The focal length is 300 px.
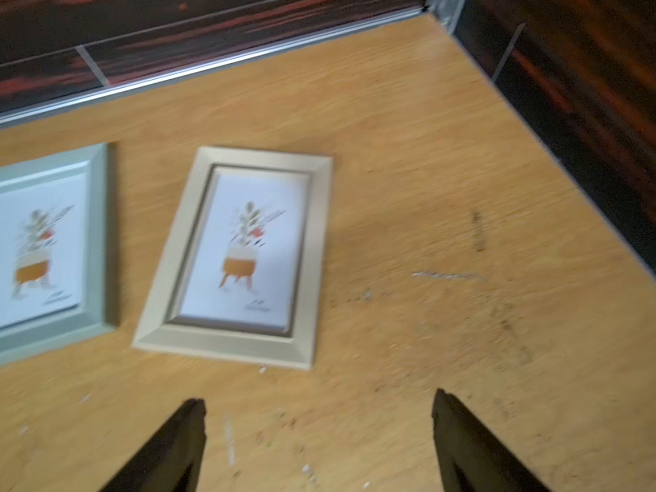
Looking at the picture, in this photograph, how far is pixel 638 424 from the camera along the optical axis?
9.63 inches

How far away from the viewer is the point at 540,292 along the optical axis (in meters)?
0.284

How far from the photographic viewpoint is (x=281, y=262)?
0.274 meters

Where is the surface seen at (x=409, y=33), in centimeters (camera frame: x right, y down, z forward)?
(11.4, -28.3, 43.5)

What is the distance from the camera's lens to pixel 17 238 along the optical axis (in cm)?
27.2

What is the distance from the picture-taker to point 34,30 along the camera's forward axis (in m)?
0.305

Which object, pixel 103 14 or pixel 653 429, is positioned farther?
pixel 103 14

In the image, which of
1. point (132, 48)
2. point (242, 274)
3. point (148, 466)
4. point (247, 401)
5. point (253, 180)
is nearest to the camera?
point (148, 466)

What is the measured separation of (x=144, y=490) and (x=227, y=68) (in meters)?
0.437

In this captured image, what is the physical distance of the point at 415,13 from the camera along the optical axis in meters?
0.452

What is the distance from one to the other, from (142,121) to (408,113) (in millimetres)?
321

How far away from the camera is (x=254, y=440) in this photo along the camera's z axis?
22.3 centimetres

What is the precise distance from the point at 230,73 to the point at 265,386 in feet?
1.184

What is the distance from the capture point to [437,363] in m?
0.253

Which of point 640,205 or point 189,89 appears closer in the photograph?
point 640,205

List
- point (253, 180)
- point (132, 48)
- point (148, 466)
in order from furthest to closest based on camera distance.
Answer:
point (132, 48)
point (253, 180)
point (148, 466)

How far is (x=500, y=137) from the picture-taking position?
0.358m

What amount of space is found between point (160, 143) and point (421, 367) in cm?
34.7

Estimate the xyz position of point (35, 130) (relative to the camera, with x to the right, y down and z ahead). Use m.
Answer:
(-0.353, -0.130, 0.333)

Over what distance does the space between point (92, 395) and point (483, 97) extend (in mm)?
501

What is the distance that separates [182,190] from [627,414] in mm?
425

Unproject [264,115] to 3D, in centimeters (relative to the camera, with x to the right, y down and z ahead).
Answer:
(-7.8, -14.8, 35.7)

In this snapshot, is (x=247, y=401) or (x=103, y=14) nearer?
(x=247, y=401)
